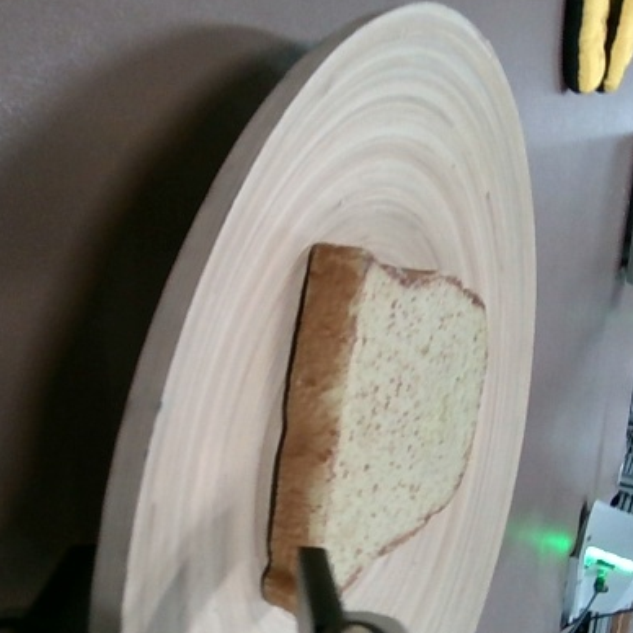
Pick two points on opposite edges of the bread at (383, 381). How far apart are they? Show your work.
Actual span: about 11.0 cm
Endpoints: (349, 584), (403, 270)
Span in pixels = sqrt((403 - 349)^2 + (584 - 270)^2) = 319 px
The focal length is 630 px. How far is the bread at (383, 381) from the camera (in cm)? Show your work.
Distance = focal length * actual span / span in pixels = 630 * 11.0 / 319 = 21.7 cm
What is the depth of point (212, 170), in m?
0.184
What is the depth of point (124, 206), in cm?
15.8
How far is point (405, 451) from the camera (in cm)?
24.2
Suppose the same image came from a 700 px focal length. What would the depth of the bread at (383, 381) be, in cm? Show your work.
Distance = focal length * actual span / span in pixels = 700 * 11.0 / 319 = 24.1 cm
